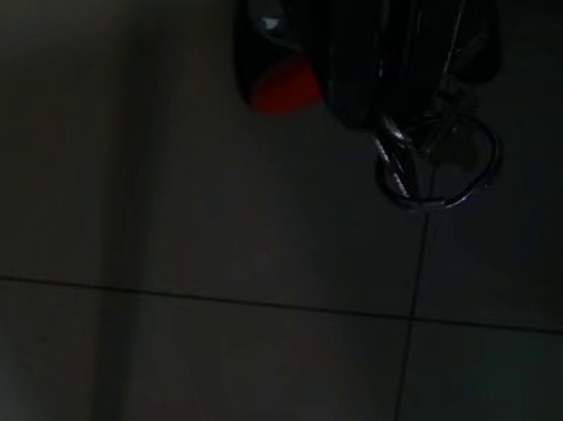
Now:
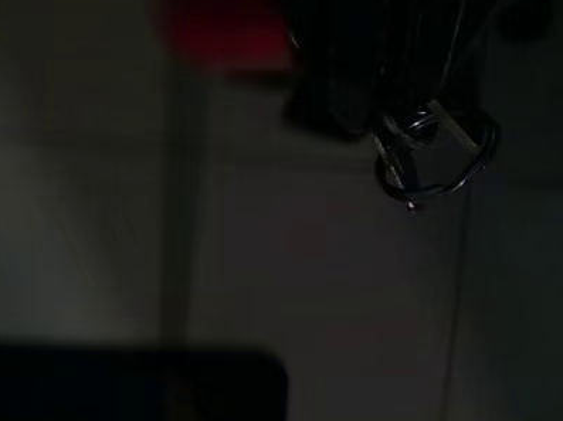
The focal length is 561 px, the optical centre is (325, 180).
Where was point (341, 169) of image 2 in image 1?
[277, 312]
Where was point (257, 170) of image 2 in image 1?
[192, 312]
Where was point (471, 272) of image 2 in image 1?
[407, 413]
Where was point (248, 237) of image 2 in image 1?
[181, 377]
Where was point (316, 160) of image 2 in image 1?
[253, 303]
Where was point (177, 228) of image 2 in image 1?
[109, 367]
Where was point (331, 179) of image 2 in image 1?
[267, 321]
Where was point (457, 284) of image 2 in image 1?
out of view
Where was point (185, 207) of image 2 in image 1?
[117, 347]
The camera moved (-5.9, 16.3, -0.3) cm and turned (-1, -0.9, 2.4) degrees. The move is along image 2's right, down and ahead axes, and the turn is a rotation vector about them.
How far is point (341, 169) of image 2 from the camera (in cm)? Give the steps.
Same point in image 1: (277, 312)
Lens distortion: small
Corrected for the turn = (277, 312) rotated by (1, 0.9, -2.4) degrees = (291, 303)
Shift in y = 303 - 169 = 134 px
Pixels from centre = 303 - 180 = 123 px
Depth = (focal length * move down - pixels from centre * move ahead) / shift = (561 * 16.3 - 123 * (-0.3)) / 134 = (9144.3 - (-36.9)) / 134 = 9181.2 / 134 = 68.5 cm
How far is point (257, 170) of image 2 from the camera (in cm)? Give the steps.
Same point in image 1: (192, 312)
Lens distortion: small
Corrected for the turn = (192, 312) rotated by (1, 0.9, -2.4) degrees = (207, 306)
Shift in y = 306 - 170 = 136 px
Pixels from centre = 306 - 180 = 126 px
Depth = (focal length * move down - pixels from centre * move ahead) / shift = (561 * 16.3 - 126 * (-0.3)) / 136 = (9144.3 - (-37.8)) / 136 = 9182.1 / 136 = 67.5 cm
